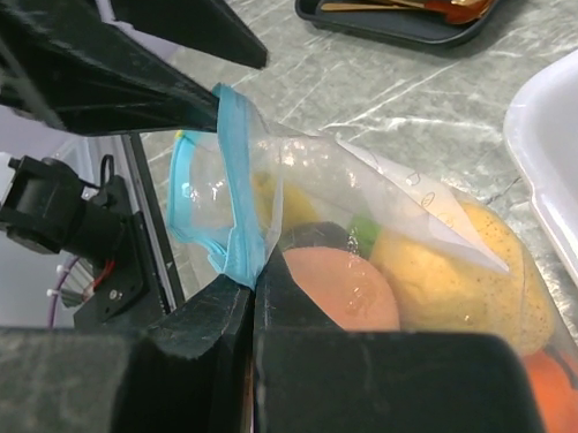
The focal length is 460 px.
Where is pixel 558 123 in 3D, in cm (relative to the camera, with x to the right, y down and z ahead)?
(13.8, -4.7, 23.1)

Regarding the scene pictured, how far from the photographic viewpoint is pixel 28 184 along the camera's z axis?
17.05 inches

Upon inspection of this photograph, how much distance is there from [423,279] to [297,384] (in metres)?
0.17

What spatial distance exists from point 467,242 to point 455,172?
163 millimetres

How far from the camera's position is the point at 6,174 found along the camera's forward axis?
1.388 ft

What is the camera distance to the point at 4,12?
0.12 meters

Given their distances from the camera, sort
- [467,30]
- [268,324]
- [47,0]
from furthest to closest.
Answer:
[467,30]
[47,0]
[268,324]

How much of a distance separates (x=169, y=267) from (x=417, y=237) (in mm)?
341

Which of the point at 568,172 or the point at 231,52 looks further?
the point at 568,172

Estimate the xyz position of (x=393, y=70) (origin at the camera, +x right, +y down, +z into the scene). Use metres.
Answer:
(0.099, -0.138, 0.423)

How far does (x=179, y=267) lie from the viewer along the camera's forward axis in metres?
0.47

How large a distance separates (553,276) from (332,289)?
186 mm

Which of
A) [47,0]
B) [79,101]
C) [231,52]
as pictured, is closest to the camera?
[47,0]

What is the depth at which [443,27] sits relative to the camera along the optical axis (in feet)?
1.34

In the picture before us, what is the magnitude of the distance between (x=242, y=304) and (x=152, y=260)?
42.6 cm

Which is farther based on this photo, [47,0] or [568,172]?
[568,172]

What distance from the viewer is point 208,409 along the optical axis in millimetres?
55

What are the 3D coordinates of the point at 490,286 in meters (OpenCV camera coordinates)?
(0.087, 0.030, 0.198)

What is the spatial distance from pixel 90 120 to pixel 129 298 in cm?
33.0

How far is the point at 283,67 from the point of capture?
0.52 m

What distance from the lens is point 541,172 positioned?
0.693 feet

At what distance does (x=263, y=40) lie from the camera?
1.840ft

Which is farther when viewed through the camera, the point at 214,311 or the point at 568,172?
the point at 568,172
